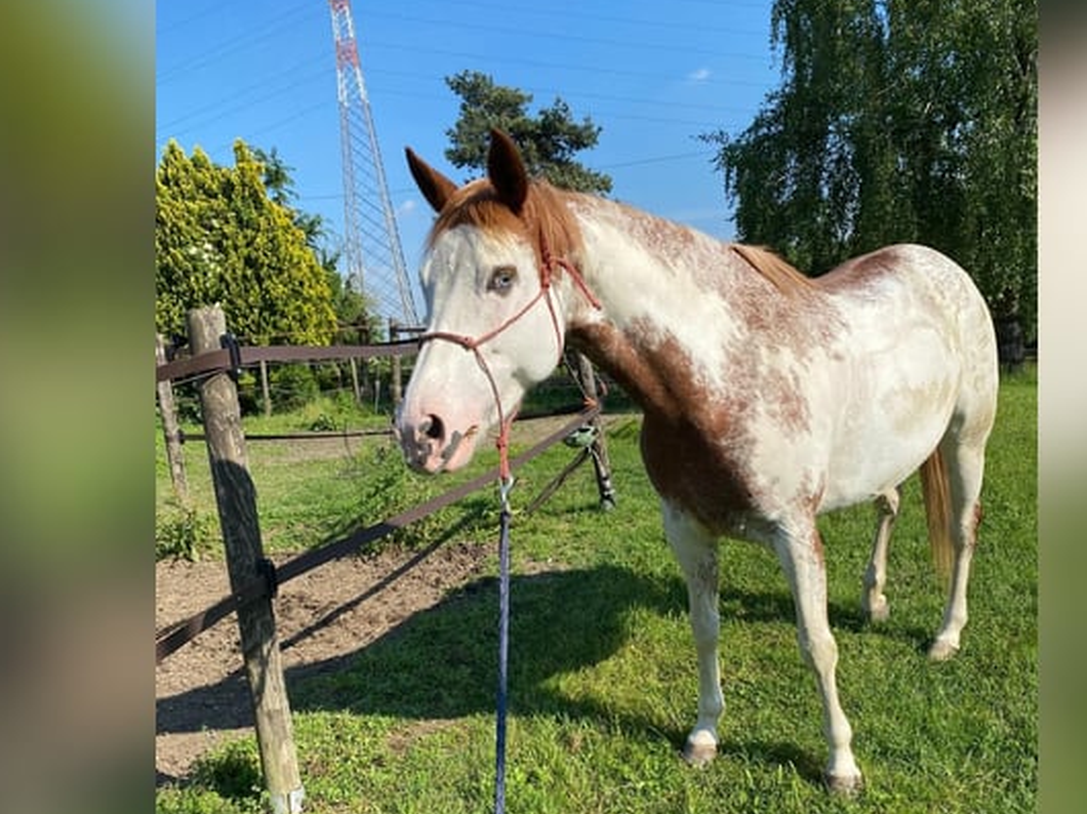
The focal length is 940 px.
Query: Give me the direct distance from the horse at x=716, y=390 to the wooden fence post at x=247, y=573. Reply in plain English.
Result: 1.28 m
